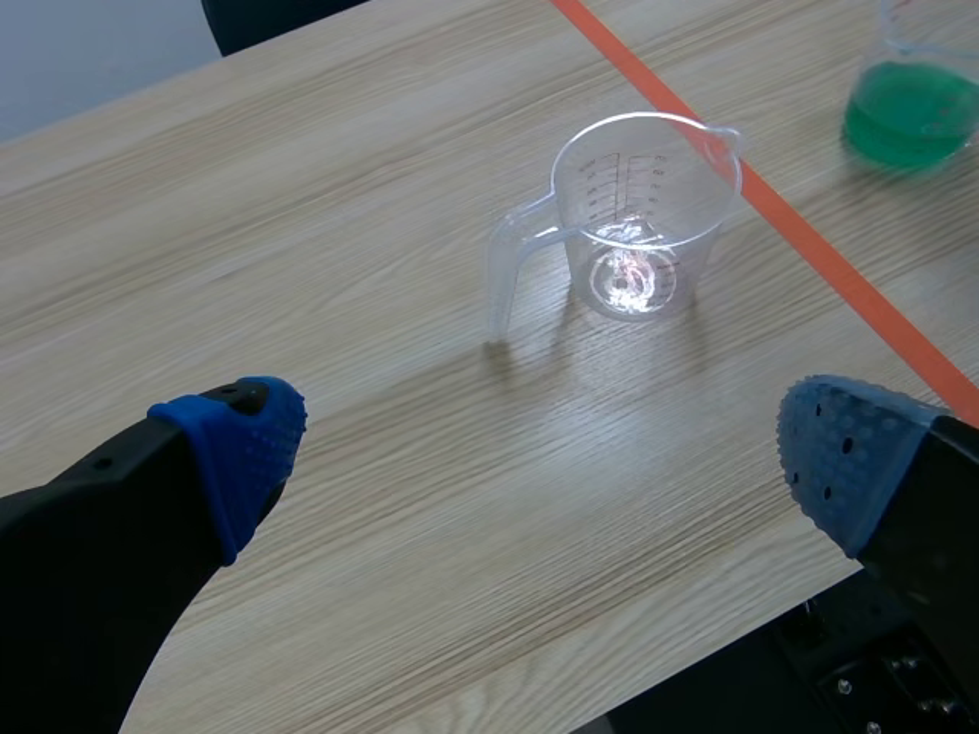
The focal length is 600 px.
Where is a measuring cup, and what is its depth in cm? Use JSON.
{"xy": [644, 182], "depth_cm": 34.8}
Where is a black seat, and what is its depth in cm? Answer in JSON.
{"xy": [242, 23], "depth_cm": 54.3}
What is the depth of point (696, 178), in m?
0.326
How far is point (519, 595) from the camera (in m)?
0.294
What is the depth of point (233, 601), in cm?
30.8
